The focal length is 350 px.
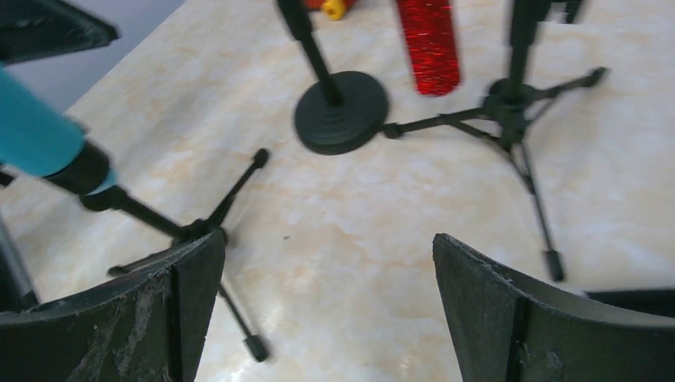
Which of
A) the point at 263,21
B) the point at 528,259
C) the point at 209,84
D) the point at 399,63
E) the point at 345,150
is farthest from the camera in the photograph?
the point at 263,21

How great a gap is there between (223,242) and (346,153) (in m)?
0.226

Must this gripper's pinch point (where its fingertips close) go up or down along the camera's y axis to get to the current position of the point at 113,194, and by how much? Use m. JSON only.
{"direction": "up", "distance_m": 0.020}

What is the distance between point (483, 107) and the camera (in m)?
0.261

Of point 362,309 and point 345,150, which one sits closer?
point 362,309

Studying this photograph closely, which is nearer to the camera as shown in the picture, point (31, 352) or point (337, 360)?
point (31, 352)

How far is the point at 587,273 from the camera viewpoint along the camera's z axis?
0.237 metres

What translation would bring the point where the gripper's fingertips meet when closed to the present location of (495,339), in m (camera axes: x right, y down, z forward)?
(0.047, 0.019, -0.056)

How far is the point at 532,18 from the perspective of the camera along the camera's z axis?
183 mm

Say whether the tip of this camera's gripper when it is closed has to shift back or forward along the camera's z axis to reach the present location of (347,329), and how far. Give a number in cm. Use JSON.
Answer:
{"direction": "forward", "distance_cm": 12.2}

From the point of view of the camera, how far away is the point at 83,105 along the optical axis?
60.0 cm

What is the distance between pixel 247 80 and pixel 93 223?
0.273 m

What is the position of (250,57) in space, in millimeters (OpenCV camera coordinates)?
(-129, -200, 505)

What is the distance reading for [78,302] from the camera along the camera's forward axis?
76 millimetres

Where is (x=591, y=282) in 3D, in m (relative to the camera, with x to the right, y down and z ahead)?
(0.174, 0.061, 0.233)

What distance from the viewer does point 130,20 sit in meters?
0.667

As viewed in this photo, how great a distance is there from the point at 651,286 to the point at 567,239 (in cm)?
5.3

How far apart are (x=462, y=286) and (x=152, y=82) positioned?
60.4cm

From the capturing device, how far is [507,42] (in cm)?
20.4

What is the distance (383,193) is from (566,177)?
0.149 meters

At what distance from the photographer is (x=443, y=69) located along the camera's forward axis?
258mm

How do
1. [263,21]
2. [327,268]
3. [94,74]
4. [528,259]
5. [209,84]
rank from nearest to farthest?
1. [528,259]
2. [327,268]
3. [209,84]
4. [263,21]
5. [94,74]

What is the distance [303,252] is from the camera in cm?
31.6

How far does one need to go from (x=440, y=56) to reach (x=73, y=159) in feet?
0.770

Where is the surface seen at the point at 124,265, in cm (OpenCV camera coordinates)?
(-23.8, 8.0, 38.0)

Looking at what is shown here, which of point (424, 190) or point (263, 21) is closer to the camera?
point (424, 190)

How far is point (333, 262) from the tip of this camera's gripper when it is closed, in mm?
158
